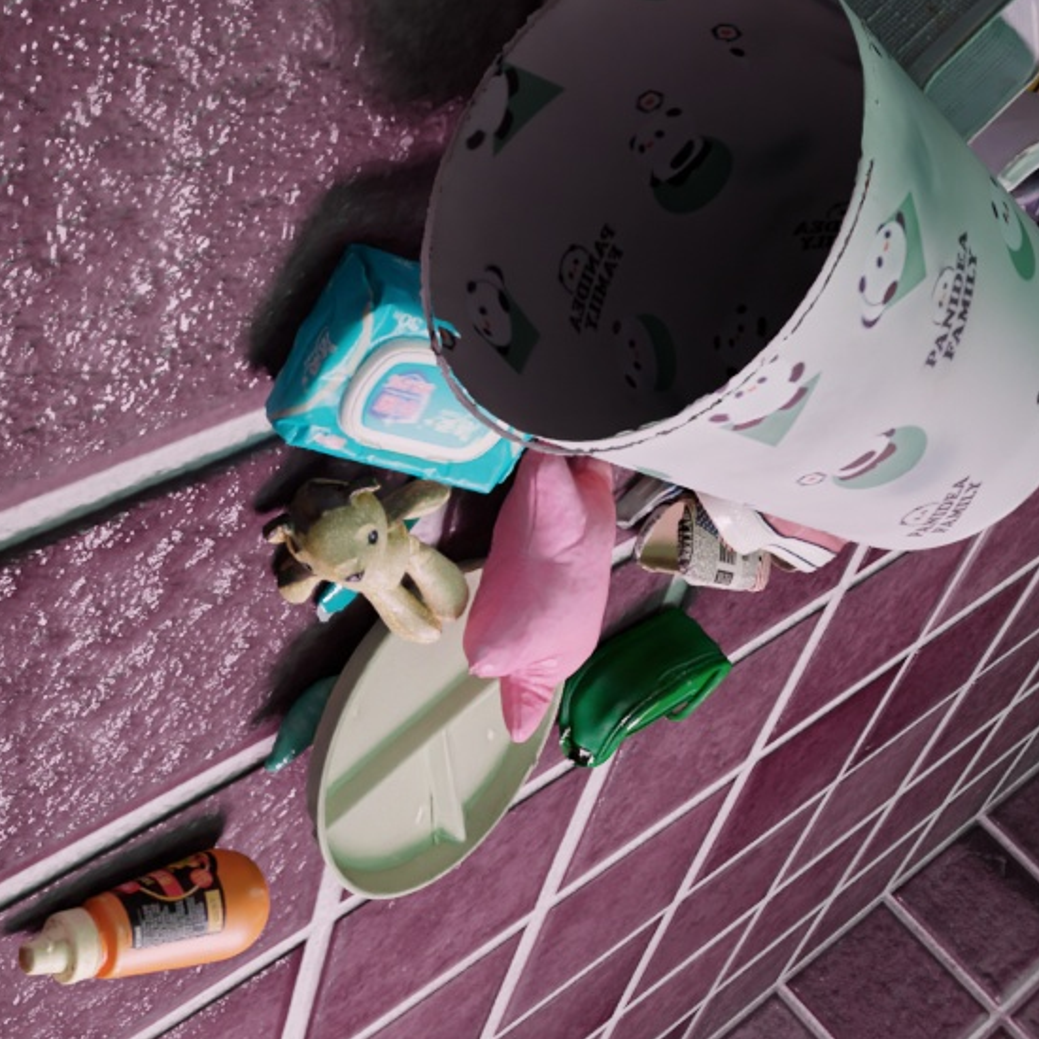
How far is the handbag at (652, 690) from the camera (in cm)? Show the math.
Edges: (560, 747), (722, 648)
Physical span ≈ 15.1 cm
Apparent span = √((722 - 560)² + (747 - 648)²) = 190 px
Focal length ≈ 1730 px
Distance from the camera = focal length · physical span / apparent span = 1730 · 15.1 / 190 = 137.5 cm
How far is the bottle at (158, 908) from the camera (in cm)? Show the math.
Edges: (23, 971), (266, 881)
Physical span ≈ 15.4 cm
Apparent span = √((266 - 23)² + (971 - 881)²) = 259 px
Distance from the camera = focal length · physical span / apparent span = 1730 · 15.4 / 259 = 102.9 cm
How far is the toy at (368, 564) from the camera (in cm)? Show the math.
Edges: (273, 571), (463, 572)
Physical span ≈ 10.2 cm
Apparent span = √((463 - 273)² + (572 - 571)²) = 190 px
Distance from the camera = focal length · physical span / apparent span = 1730 · 10.2 / 190 = 92.9 cm
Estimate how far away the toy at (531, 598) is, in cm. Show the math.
Edges: (594, 458), (510, 740)
Physical span ≈ 17.4 cm
Apparent span = √((594 - 510)² + (740 - 458)²) = 294 px
Distance from the camera = focal length · physical span / apparent span = 1730 · 17.4 / 294 = 102.4 cm
